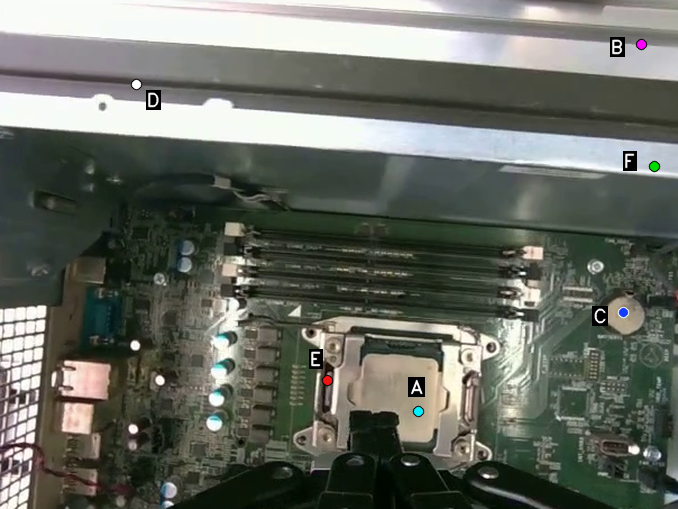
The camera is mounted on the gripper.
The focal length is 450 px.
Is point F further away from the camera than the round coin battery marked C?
no
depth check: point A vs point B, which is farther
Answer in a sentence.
Point B is more distant.
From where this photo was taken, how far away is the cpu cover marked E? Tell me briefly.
Roughly 22.7 centimetres.
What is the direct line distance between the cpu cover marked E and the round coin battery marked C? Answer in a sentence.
I'd say 15.5 centimetres.
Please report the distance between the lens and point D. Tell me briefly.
8.8 centimetres from the camera.
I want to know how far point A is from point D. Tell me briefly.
~19.2 centimetres
